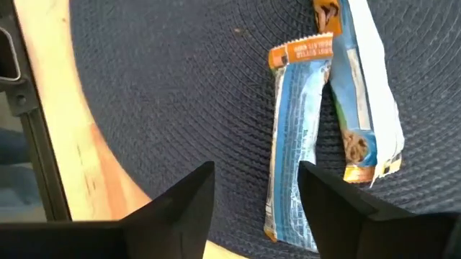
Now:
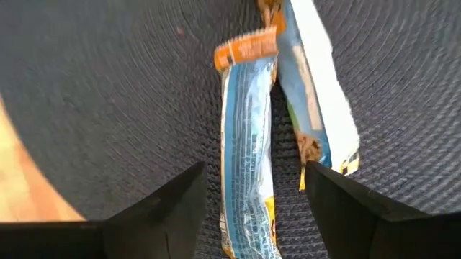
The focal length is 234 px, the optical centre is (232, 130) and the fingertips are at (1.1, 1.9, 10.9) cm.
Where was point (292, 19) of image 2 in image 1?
[348, 24]
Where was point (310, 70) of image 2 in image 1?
[363, 73]
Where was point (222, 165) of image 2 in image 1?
[272, 156]
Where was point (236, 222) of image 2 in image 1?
[283, 207]
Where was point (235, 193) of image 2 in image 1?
[284, 181]
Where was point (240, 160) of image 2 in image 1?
[291, 151]
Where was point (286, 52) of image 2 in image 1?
[340, 55]
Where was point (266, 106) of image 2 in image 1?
[318, 105]
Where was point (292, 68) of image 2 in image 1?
[345, 70]
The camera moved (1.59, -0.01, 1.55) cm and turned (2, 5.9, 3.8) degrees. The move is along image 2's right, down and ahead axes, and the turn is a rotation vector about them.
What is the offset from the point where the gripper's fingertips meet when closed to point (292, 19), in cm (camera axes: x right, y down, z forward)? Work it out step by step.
Same point in image 1: (348, 24)
Lens distortion: small, but the point shifts too little to triangulate reliably
Estimated depth ≈ 11.3 cm
Right of the camera = (x − centre x) × depth / focal length = (292 − 232) × 11.3 / 234 = 2.9 cm
Down from the camera = (y − centre y) × depth / focal length = (19 − 130) × 11.3 / 234 = -5.4 cm
Offset = (right, down, depth) − fingertips = (2.9, -5.4, 11.3) − (1.1, 1.9, 10.9) = (1.8, -7.3, 0.4) cm
Between the fingers? no
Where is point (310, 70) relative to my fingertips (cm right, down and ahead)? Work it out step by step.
Same point in image 1: (363, 73)
Lens distortion: small
Without the rotation = (363, 73) rotated by (-2, -5.9, -3.8) degrees = (329, 77)
Shift in x = 329 − 310 = 19 px
Pixels from centre = 329 − 232 = 97 px
Depth = (focal length × move right − pixels from centre × move ahead) / shift = (234 × 1.59 − 97 × 1.55) / 19 = (372.06 − 150.35) / 19 = 221.71 / 19 = 11.7 cm
Right of the camera = (x − centre x) × depth / focal length = (310 − 232) × 11.7 / 234 = 3.9 cm
Down from the camera = (y − centre y) × depth / focal length = (70 − 130) × 11.7 / 234 = -3.0 cm
Offset = (right, down, depth) − fingertips = (3.9, -3.0, 11.7) − (1.1, 1.9, 10.9) = (2.8, -4.9, 0.8) cm
Between the fingers? no
